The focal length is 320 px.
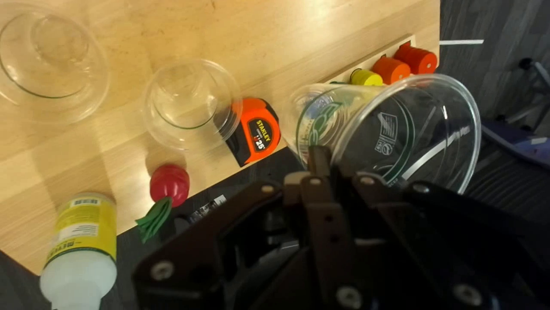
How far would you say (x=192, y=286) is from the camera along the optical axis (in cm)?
7.7

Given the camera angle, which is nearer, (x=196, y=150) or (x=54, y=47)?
(x=54, y=47)

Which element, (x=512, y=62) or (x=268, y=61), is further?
(x=512, y=62)

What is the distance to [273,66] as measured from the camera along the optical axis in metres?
0.432

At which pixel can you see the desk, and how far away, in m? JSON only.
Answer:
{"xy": [266, 38], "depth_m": 0.411}

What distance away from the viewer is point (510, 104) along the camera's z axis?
208.5 centimetres

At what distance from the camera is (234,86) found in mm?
418

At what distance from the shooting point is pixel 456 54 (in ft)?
5.583

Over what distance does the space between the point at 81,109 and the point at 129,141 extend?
6.4cm

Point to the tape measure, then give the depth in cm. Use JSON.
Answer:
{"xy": [257, 128], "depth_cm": 40.7}

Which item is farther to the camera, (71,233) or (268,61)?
(268,61)

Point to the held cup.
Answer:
(377, 125)

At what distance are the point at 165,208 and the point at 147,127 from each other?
10.6 cm

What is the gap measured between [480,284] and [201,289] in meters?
0.064

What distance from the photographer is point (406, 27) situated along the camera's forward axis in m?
0.484

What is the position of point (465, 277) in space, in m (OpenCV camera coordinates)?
(0.043, 0.028, 0.072)

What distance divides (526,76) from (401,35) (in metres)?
2.098

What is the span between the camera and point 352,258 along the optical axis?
3.11 inches

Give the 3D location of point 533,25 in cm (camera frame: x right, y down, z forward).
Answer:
(150.3, -75.7, 183.9)

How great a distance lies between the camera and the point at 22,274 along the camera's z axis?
120.9 centimetres
